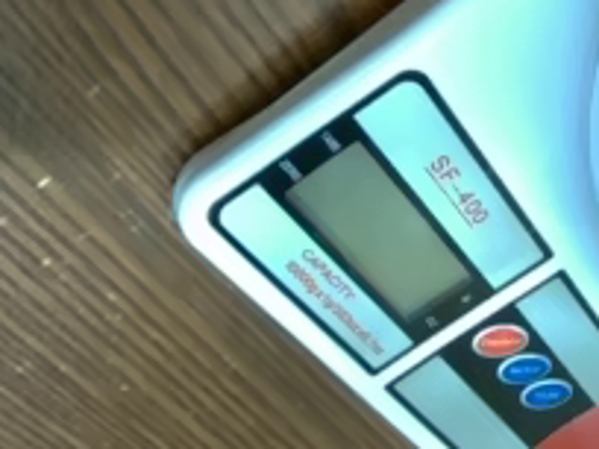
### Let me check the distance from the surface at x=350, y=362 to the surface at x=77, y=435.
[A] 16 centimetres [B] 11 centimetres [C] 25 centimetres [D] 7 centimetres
[D] 7 centimetres

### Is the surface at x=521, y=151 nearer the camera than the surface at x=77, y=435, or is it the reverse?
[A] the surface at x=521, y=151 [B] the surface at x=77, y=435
[A] the surface at x=521, y=151

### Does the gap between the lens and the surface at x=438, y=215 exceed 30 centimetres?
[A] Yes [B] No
[B] No

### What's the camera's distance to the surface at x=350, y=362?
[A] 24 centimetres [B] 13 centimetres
[A] 24 centimetres

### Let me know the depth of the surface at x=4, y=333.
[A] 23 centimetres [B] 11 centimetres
[A] 23 centimetres

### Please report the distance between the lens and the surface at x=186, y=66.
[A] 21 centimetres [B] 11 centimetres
[A] 21 centimetres

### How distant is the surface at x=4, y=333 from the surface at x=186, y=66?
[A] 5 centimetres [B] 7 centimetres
[B] 7 centimetres

